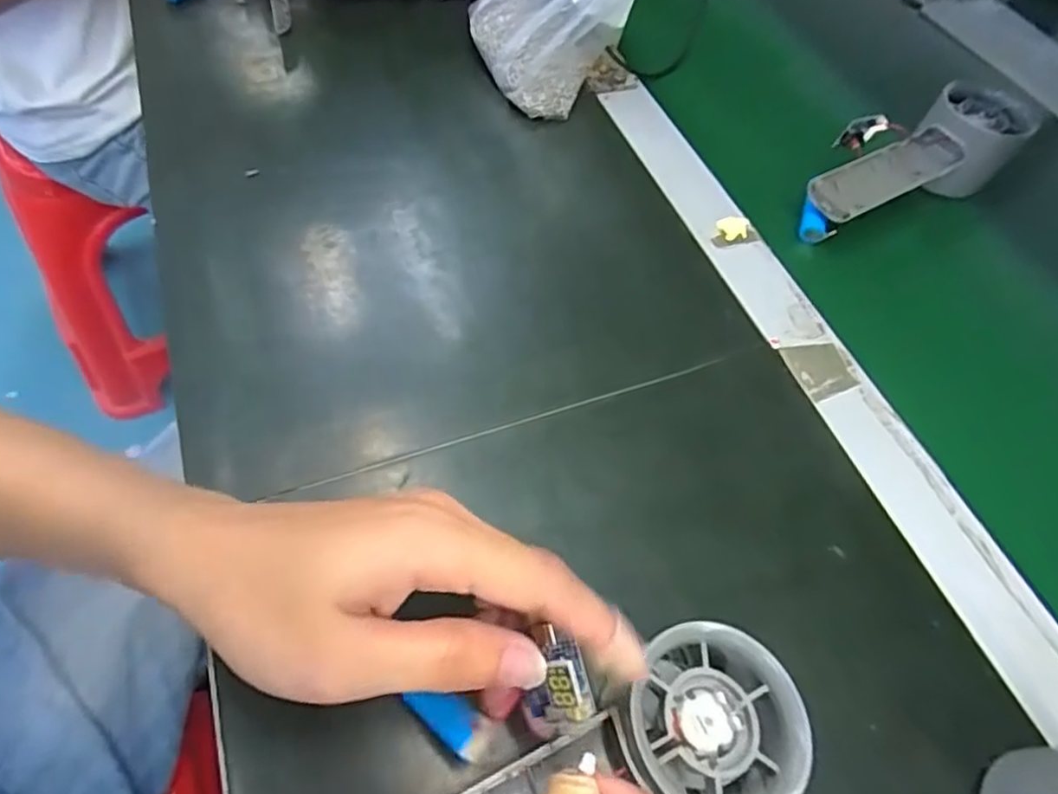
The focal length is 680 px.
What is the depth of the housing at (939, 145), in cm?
43.4
